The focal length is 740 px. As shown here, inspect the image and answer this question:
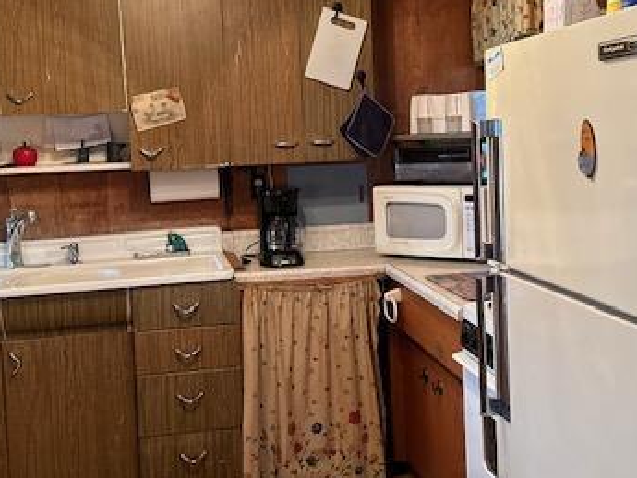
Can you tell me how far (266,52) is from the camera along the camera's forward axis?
3.04m

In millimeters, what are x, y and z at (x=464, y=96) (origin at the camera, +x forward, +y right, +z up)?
(3021, 610, 595)

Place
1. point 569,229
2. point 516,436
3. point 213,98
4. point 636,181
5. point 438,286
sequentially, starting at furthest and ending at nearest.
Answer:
point 213,98
point 438,286
point 516,436
point 569,229
point 636,181

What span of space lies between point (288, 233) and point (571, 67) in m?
2.04

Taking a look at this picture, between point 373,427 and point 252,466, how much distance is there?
1.65ft

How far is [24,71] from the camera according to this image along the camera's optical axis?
2.86 m

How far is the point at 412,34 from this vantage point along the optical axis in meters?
3.43

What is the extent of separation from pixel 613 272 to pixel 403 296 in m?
1.71

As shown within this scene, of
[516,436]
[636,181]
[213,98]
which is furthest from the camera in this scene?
[213,98]

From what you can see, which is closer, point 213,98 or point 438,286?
point 438,286

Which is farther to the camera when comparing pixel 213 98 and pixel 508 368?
pixel 213 98

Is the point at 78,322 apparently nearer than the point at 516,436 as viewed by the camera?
No

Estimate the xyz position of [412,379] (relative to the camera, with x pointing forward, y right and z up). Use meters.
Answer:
(3.01, 0.38, -0.55)

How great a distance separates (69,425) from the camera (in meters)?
2.84

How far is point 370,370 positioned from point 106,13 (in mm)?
1781

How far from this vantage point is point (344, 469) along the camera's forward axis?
10.1 ft

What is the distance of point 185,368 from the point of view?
9.44 feet

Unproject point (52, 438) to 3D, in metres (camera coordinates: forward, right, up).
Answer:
(2.84, -0.98, -0.73)

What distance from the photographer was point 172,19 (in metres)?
2.94

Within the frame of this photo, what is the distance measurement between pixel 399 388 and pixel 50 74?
1901 mm

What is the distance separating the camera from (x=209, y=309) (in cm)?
286

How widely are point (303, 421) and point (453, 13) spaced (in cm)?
198

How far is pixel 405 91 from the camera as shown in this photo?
136 inches
